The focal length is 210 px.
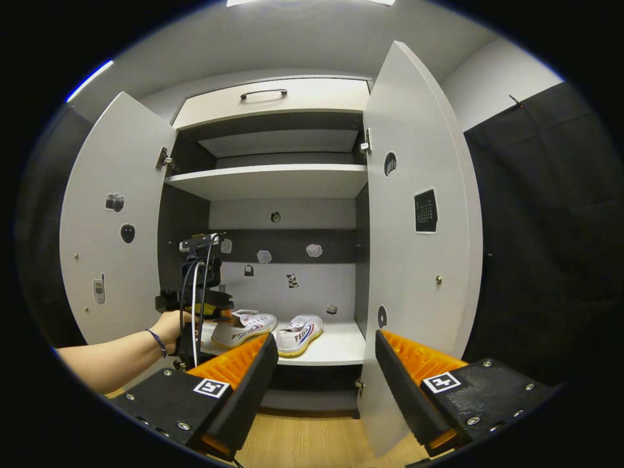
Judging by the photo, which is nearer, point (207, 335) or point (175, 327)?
point (175, 327)

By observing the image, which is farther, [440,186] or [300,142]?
[300,142]

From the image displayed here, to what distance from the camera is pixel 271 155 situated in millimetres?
666

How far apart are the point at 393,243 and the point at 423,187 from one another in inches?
4.13

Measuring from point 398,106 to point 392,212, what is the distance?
16.4 centimetres

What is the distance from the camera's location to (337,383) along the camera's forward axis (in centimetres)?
44.8

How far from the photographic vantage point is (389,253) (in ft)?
0.88

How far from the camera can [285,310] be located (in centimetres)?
66.2

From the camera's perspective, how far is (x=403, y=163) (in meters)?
0.21

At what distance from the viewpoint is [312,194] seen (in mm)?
624

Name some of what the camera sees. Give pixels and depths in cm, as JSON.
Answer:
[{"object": "drawer", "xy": [272, 97], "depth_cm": 39.7}]

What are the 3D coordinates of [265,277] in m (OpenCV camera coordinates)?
(-0.157, 0.166, 0.667)

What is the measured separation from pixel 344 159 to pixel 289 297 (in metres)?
0.56

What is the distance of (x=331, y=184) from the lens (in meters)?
0.51

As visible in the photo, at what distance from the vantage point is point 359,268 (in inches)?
23.39

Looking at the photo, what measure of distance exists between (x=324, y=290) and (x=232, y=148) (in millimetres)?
621

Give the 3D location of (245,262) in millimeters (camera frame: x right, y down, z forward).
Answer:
(-227, 110, 669)

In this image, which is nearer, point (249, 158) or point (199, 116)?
point (199, 116)
